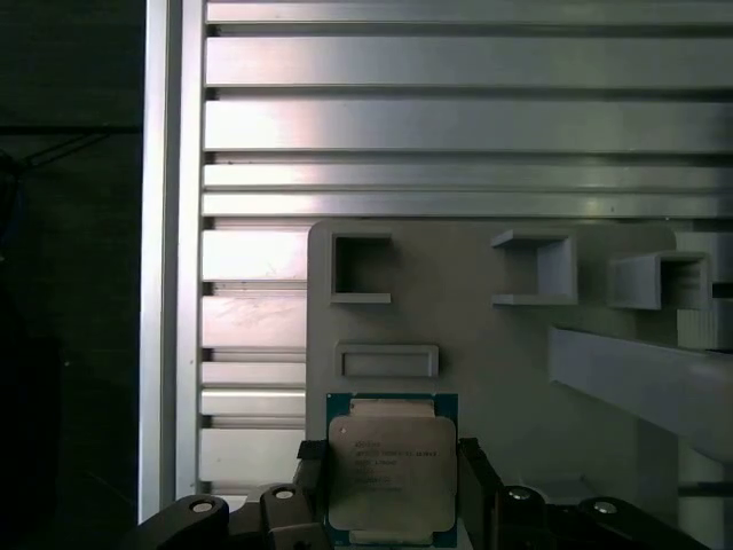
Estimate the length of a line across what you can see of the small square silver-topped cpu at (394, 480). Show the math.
Physical span: about 4.0 cm
Edge pixels: (333, 480), (455, 480)
Span in the image = 455 - 333 = 122 px
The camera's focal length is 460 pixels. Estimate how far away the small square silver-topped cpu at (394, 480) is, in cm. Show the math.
Distance from the camera = focal length * physical span / span in the image = 460 * 4.0 / 122 = 15.1 cm
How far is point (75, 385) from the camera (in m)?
1.117
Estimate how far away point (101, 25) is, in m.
1.159
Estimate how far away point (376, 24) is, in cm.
27.9
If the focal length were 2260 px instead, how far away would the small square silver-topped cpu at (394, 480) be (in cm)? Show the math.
Distance from the camera = focal length * physical span / span in the image = 2260 * 4.0 / 122 = 74.1 cm
